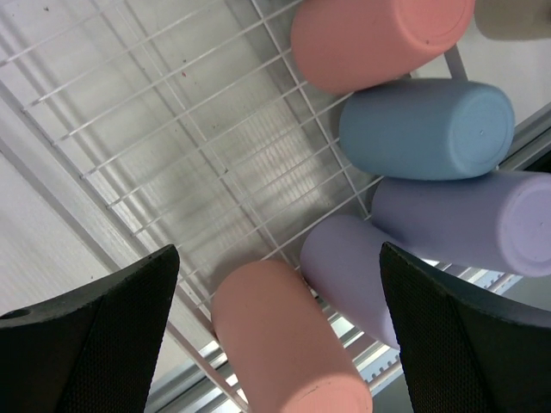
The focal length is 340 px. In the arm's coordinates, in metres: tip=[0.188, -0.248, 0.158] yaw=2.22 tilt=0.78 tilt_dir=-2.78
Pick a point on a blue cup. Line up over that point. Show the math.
Blue cup: at (425, 129)
Spot straight below the gripper: (232, 207)
Gap right in the image ≈ 0.100 m
Gap up in the image ≈ 0.057 m
Image right, in the arm's axes = (cos(yaw), sin(yaw)) = (cos(2.22), sin(2.22)) = (-0.605, 0.797)
Image up, in the arm's axes = (-sin(yaw), cos(yaw)) = (-0.797, -0.605)
Move = gap right · image right + gap up · image up = 0.100 · (-0.605, 0.797) + 0.057 · (-0.797, -0.605) = (-0.106, 0.045) m
New position = tip + move = (0.188, -0.248) + (-0.106, 0.045) = (0.082, -0.203) m
Distance to move = √((-0.106)² + 0.045²) = 0.115 m
Lined up already (within 0.02 m)? 0.115 ≥ 0.02, so no
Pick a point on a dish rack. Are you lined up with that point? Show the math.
Dish rack: at (178, 126)
Spot straight below the gripper: (232, 207)
Gap right in the image ≈ -0.042 m
Gap up in the image ≈ 0.067 m
Image right, in the arm's axes = (cos(yaw), sin(yaw)) = (cos(2.22), sin(2.22)) = (-0.605, 0.797)
Image up, in the arm's axes = (-sin(yaw), cos(yaw)) = (-0.797, -0.605)
Move = gap right · image right + gap up · image up = -0.042 · (-0.605, 0.797) + 0.067 · (-0.797, -0.605) = (-0.028, -0.074) m
New position = tip + move = (0.188, -0.248) + (-0.028, -0.074) = (0.160, -0.322) m
Distance to move = √((-0.028)² + (-0.074)²) = 0.079 m
Lined up (within 0.02 m)? 0.079 ≥ 0.02, so no
